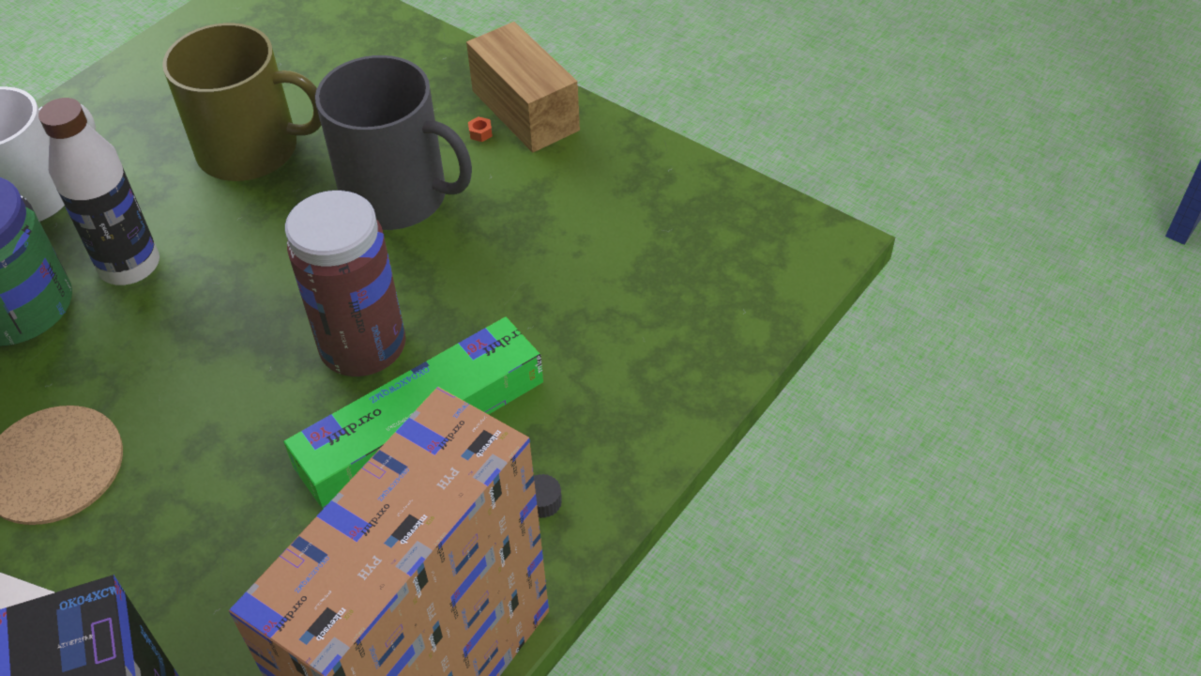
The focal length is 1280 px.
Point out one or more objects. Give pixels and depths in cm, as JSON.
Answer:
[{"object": "box", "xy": [373, 417], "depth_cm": 89.4}, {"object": "cap", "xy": [547, 495], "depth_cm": 87.4}]

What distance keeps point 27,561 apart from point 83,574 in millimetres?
42

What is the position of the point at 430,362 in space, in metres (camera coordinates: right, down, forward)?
(-0.123, 0.018, 0.924)

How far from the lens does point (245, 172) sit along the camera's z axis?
1.092 meters

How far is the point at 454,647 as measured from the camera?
72.0 centimetres

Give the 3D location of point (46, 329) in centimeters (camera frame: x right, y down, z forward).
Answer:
(-42.8, -0.7, 98.8)

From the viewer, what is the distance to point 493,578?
0.725 metres

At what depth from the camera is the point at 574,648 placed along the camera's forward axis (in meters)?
1.605

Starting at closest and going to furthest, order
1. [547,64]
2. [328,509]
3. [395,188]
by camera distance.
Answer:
1. [328,509]
2. [395,188]
3. [547,64]

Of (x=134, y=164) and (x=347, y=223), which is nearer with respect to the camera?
(x=347, y=223)

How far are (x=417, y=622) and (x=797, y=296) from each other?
18.09 inches

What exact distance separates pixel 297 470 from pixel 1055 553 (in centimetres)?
113.7

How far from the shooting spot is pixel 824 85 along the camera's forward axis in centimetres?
227.8

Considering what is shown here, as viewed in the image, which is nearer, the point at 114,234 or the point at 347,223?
the point at 347,223

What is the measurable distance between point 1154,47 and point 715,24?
79.8cm

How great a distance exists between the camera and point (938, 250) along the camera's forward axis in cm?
202.0

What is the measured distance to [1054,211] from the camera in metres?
2.068

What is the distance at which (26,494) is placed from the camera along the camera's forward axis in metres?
0.897
